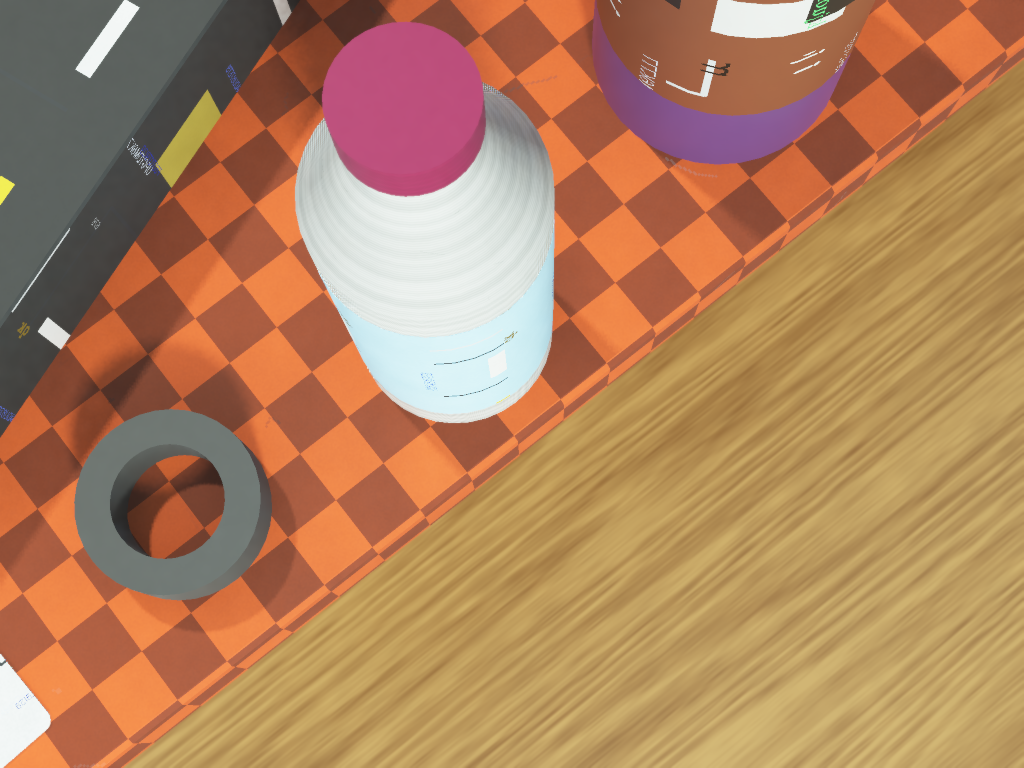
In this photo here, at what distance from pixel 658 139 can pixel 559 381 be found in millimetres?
78

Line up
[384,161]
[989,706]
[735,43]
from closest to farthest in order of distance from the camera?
[384,161]
[735,43]
[989,706]

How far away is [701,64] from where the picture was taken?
1.358 ft

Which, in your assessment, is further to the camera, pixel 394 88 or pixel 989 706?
pixel 989 706

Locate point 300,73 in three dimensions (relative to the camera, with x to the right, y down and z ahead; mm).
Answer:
(-65, -95, 491)

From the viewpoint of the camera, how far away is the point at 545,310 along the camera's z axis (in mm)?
410

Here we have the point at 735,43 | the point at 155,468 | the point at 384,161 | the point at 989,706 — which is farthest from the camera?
the point at 989,706

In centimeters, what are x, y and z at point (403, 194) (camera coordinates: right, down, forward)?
(-2.1, -3.6, 30.7)

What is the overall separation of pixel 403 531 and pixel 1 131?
0.516 feet

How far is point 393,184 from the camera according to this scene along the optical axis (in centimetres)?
30.1

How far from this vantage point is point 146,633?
457mm

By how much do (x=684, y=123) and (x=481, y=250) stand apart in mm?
142

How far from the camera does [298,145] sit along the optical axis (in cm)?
48.7

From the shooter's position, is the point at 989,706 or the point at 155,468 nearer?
the point at 155,468

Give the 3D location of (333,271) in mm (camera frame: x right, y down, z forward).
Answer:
(-38, -24, 345)

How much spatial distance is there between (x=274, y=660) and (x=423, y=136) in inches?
36.43

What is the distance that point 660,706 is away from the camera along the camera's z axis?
116.2cm

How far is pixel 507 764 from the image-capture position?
1156mm

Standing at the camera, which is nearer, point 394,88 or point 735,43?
point 394,88

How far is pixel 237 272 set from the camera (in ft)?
1.571

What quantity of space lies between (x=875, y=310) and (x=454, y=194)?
0.946m

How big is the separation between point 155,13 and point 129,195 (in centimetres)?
5.2

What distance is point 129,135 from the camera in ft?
1.441
